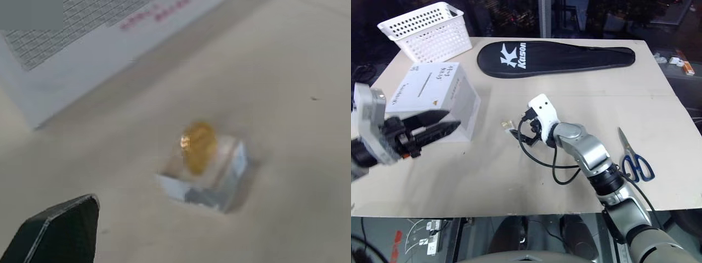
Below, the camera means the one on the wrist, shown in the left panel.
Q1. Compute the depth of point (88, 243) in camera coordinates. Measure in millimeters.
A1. 93 millimeters

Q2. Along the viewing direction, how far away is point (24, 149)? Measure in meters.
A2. 0.223 meters

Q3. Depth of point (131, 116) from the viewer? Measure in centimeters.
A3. 23.0 centimeters

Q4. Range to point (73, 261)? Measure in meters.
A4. 0.081 meters

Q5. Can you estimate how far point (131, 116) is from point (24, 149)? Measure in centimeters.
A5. 6.4 centimeters

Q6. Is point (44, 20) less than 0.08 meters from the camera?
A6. No

